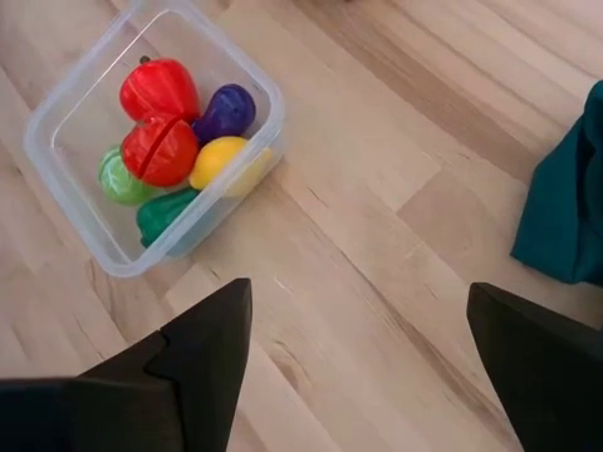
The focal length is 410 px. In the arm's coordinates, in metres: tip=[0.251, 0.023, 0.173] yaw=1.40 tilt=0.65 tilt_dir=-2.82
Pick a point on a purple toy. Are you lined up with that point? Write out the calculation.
Purple toy: pixel (225, 112)
Going straight down, the gripper lands at: (427, 309)
Offset right in the picture ≈ -0.134 m
Offset up in the picture ≈ 0.144 m
Picture right, in the arm's axes = (cos(yaw), sin(yaw)) = (cos(1.40), sin(1.40)) = (0.170, 0.985)
Picture up, in the arm's axes = (-sin(yaw), cos(yaw)) = (-0.985, 0.170)
Move = offset right × picture right + offset up × picture up = -0.134 × (0.170, 0.985) + 0.144 × (-0.985, 0.170) = (-0.165, -0.108) m
Goal = tip + move = (0.251, 0.023) + (-0.165, -0.108) = (0.086, -0.085) m
Length of the move = √((-0.165)² + (-0.108)²) = 0.197 m
Lined up (within 0.02 m)? 0.197 ≥ 0.02, so no
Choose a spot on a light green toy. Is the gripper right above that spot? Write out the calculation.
Light green toy: pixel (118, 178)
Going straight down, the gripper lands at: (427, 309)
Offset right in the picture ≈ -0.217 m
Offset up in the picture ≈ 0.097 m
Picture right, in the arm's axes = (cos(yaw), sin(yaw)) = (cos(1.40), sin(1.40)) = (0.170, 0.985)
Picture up, in the arm's axes = (-sin(yaw), cos(yaw)) = (-0.985, 0.170)
Move = offset right × picture right + offset up × picture up = -0.217 × (0.170, 0.985) + 0.097 × (-0.985, 0.170) = (-0.132, -0.197) m
Goal = tip + move = (0.251, 0.023) + (-0.132, -0.197) = (0.119, -0.174) m
Length of the move = √((-0.132)² + (-0.197)²) = 0.237 m
Lined up (within 0.02 m)? 0.237 ≥ 0.02, so no
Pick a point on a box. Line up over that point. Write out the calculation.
Box: pixel (63, 206)
Going straight down, the gripper lands at: (427, 309)
Offset right in the picture ≈ -0.240 m
Offset up in the picture ≈ 0.071 m
Picture right, in the arm's axes = (cos(yaw), sin(yaw)) = (cos(1.40), sin(1.40)) = (0.170, 0.985)
Picture up, in the arm's axes = (-sin(yaw), cos(yaw)) = (-0.985, 0.170)
Move = offset right × picture right + offset up × picture up = -0.240 × (0.170, 0.985) + 0.071 × (-0.985, 0.170) = (-0.111, -0.224) m
Goal = tip + move = (0.251, 0.023) + (-0.111, -0.224) = (0.140, -0.201) m
Length of the move = √((-0.111)² + (-0.224)²) = 0.250 m
Already lined up (within 0.02 m)? 0.250 ≥ 0.02, so no
